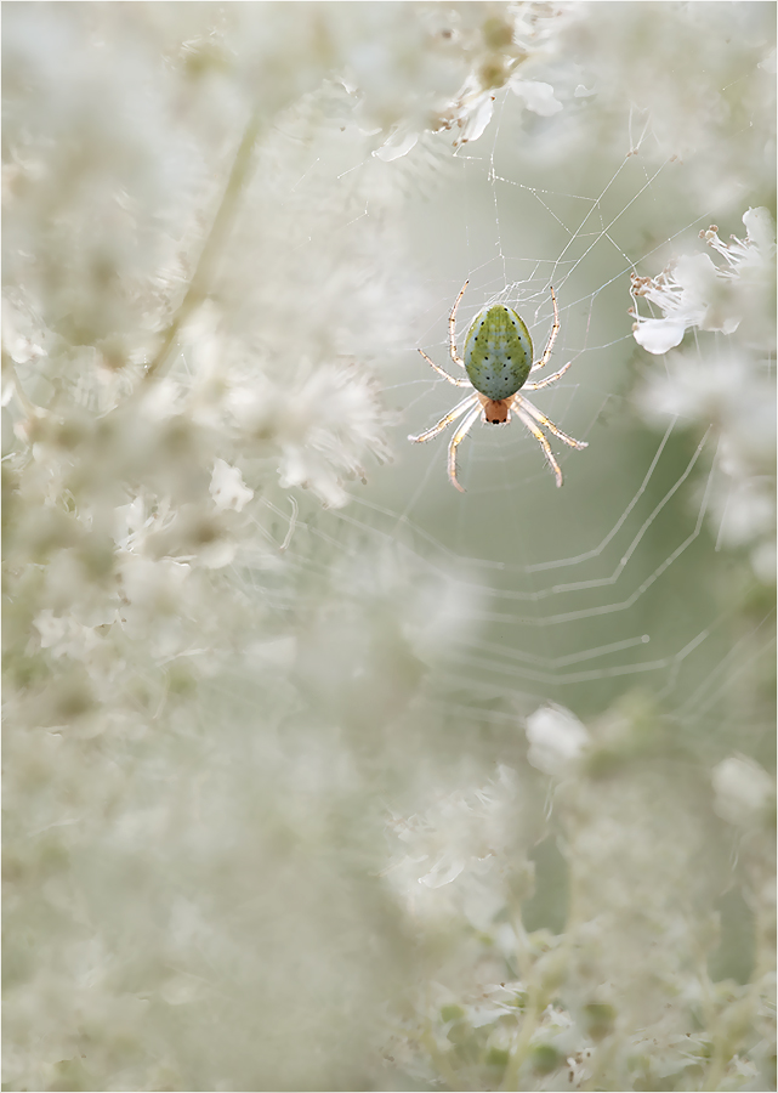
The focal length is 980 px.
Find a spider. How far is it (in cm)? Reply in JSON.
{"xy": [498, 380], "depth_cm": 6.6}
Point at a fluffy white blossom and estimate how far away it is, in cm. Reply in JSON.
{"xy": [706, 287], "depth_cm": 4.5}
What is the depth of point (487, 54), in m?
0.035
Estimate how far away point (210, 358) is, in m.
0.037
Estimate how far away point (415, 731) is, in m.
0.057
